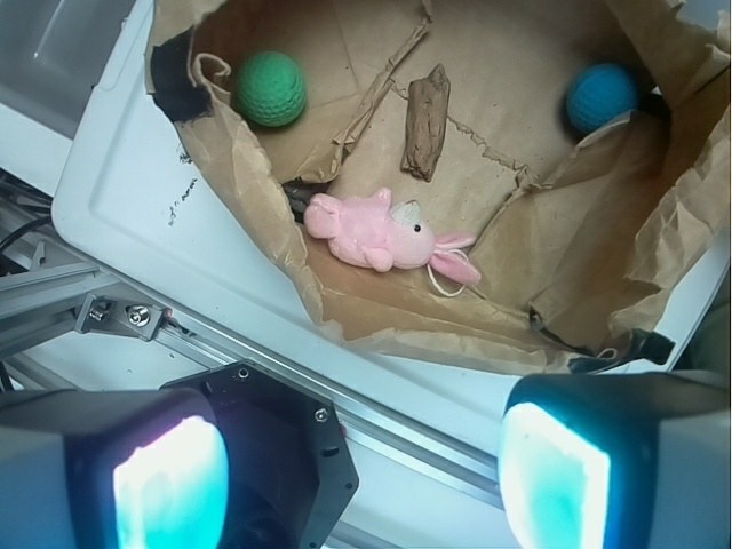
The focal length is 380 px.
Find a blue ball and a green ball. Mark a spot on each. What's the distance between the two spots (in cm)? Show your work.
Blue ball: at (601, 97), depth ≈ 19.6 cm
Green ball: at (271, 88), depth ≈ 19.7 cm
Difference in the image plane ≈ 18.0 cm
Depth difference = 19.7 − 19.6 = 0.1 cm
Total distance = √(difference in the image plane² + depth difference²) = √(18.0² + 0.1²) = 18.0 cm
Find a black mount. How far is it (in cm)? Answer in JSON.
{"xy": [286, 458], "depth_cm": 22.5}
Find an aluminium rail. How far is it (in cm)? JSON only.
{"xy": [55, 325], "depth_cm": 20.6}
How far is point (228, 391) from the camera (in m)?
0.251
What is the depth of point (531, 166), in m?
0.237
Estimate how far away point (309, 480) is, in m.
0.237
